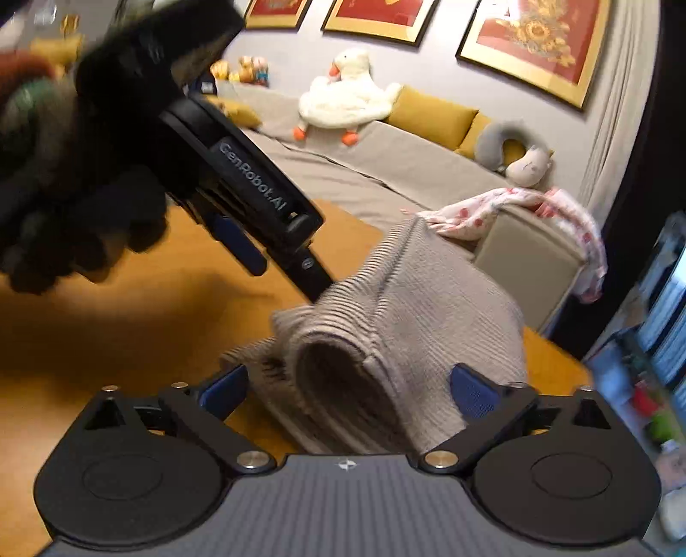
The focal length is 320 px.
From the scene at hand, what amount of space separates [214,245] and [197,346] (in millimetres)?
155

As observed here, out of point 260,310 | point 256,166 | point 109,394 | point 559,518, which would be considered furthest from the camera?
point 260,310

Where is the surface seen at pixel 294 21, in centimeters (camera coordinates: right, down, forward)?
(-37.5, -188.9, 161.6)

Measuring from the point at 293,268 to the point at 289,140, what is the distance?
1.685 metres

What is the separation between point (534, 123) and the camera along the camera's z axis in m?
1.158

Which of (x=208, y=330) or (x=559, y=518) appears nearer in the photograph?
(x=559, y=518)

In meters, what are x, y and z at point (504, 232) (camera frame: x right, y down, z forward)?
(0.350, -0.131, 0.644)

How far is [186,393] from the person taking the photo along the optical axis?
0.284 ft

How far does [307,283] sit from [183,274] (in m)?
0.164

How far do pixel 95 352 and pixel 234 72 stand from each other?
2646 mm

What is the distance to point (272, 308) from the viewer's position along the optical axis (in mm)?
263

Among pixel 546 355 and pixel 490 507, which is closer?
pixel 490 507

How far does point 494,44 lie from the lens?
1105 millimetres

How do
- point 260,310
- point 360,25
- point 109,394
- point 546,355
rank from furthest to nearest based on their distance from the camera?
1. point 360,25
2. point 546,355
3. point 260,310
4. point 109,394

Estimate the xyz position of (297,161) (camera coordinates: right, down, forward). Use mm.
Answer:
(-211, -544, 1261)

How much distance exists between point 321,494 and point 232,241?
8.46 inches

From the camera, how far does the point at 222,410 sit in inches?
3.94

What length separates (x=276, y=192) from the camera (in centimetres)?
12.6

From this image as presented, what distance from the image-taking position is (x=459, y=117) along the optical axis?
4.202 feet

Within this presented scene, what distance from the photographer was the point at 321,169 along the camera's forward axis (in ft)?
4.045

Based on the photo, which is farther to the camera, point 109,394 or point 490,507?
point 109,394

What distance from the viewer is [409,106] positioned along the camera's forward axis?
1.377m

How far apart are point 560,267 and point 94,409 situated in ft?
2.475
